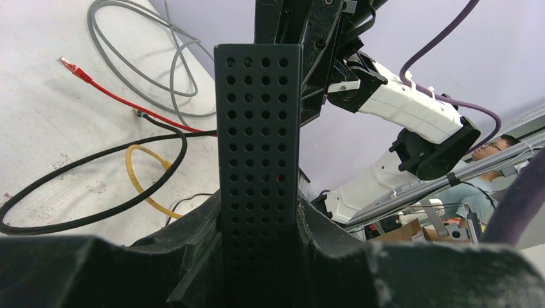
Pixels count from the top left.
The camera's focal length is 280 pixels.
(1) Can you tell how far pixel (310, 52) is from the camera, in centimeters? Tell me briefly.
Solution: I'd estimate 21.3 centimetres.
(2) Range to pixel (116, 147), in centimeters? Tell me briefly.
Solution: I'd estimate 42.7 centimetres.
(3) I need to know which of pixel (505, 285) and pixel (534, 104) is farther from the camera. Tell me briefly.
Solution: Pixel (534, 104).
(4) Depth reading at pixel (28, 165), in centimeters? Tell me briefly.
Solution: It's 32.4 centimetres away.
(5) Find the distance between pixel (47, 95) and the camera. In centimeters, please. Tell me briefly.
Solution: About 38.3 centimetres from the camera.
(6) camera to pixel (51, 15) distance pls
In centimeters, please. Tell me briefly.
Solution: Its depth is about 45.7 centimetres.
